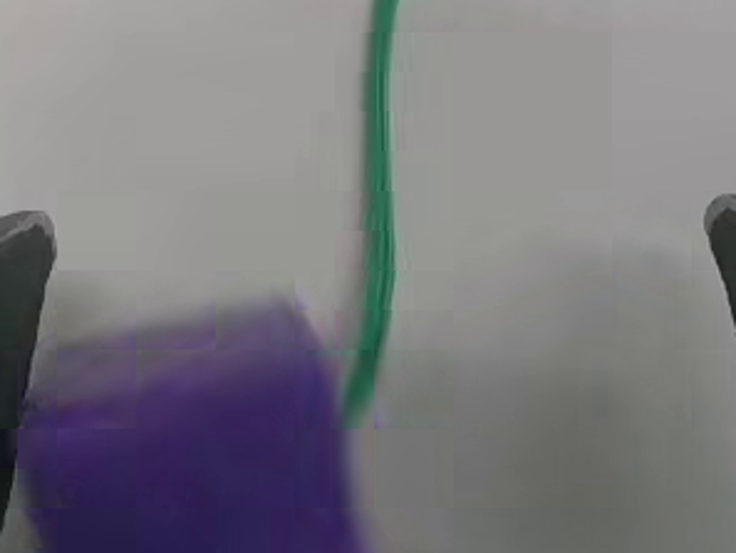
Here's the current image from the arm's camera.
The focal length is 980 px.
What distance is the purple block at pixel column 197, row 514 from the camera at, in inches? 3.4 inches
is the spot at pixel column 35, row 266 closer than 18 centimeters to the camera Yep
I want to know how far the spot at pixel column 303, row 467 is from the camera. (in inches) 3.5 inches
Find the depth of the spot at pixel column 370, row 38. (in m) 0.135 meters
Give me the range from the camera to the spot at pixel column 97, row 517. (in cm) 8.5 centimeters
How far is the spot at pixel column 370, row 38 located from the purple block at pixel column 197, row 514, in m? 0.075 meters
